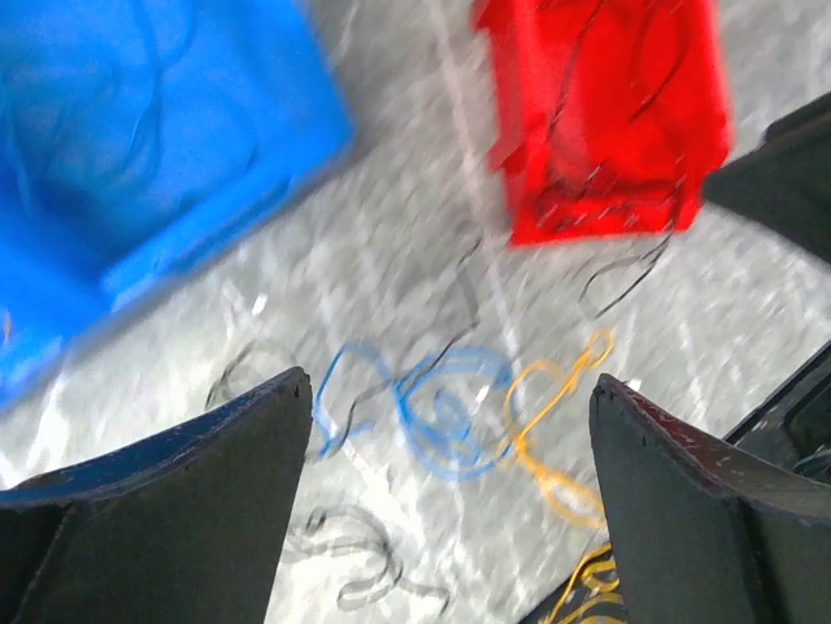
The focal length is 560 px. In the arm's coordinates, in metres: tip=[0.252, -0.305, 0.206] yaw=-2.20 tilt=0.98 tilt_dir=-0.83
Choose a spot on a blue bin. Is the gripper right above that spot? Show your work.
Blue bin: at (136, 117)
Where the gripper would land: (371, 364)
Offset right in the picture: about -0.131 m
Offset up in the picture: about 0.132 m
Picture right, in the arm's axes = (cos(yaw), sin(yaw)) = (cos(-2.20), sin(-2.20)) = (-0.589, -0.808)
Picture up, in the arm's axes = (-sin(yaw), cos(yaw)) = (0.808, -0.589)
Move = offset right * picture right + offset up * picture up = -0.131 * (-0.589, -0.808) + 0.132 * (0.808, -0.589) = (0.184, 0.028) m
New position = tip + move = (0.252, -0.305) + (0.184, 0.028) = (0.436, -0.277) m
Distance to move = sqrt(0.184^2 + 0.028^2) = 0.186 m
Lined up (within 0.02 m)? 0.186 >= 0.02, so no
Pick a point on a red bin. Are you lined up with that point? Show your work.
Red bin: at (614, 120)
Where the gripper would land: (371, 364)
Offset right in the picture: about 0.154 m
Offset up in the picture: about 0.164 m
Picture right, in the arm's axes = (cos(yaw), sin(yaw)) = (cos(-2.20), sin(-2.20)) = (-0.589, -0.808)
Picture up, in the arm's axes = (-sin(yaw), cos(yaw)) = (0.808, -0.589)
Move = offset right * picture right + offset up * picture up = 0.154 * (-0.589, -0.808) + 0.164 * (0.808, -0.589) = (0.042, -0.221) m
New position = tip + move = (0.252, -0.305) + (0.042, -0.221) = (0.294, -0.526) m
Distance to move = sqrt(0.042^2 + (-0.221)^2) = 0.225 m
Lined up (within 0.02 m)? 0.225 >= 0.02, so no
